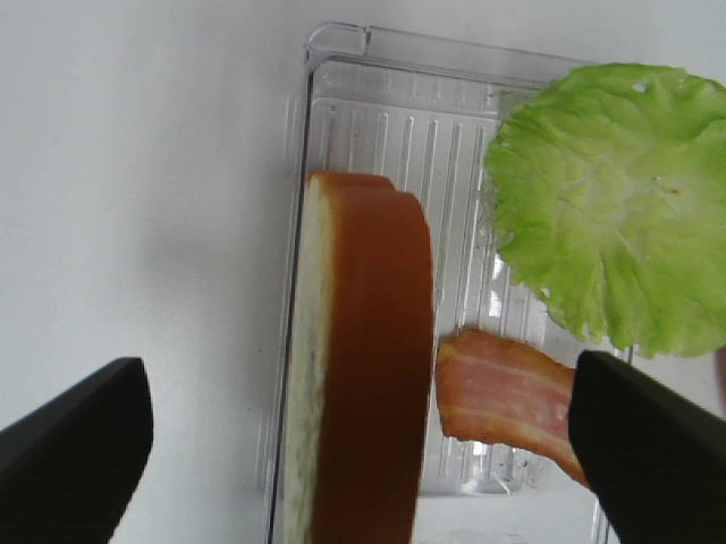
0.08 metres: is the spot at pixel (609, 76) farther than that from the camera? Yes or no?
Yes
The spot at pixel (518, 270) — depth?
24.9 centimetres
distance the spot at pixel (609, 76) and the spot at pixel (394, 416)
13.6 centimetres
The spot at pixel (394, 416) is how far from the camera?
10.4 centimetres
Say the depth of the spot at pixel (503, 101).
24.8 centimetres
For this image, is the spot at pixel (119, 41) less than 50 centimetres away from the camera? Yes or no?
Yes
